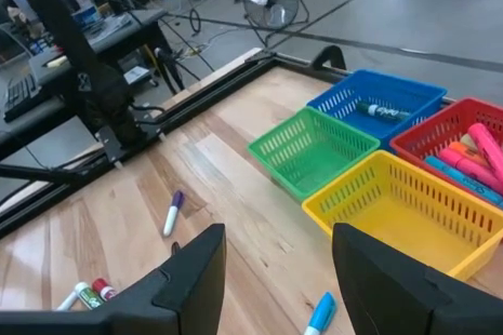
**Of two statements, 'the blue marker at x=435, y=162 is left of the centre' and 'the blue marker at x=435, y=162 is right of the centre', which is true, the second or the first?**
The second

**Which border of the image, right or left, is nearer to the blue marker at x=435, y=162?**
Right

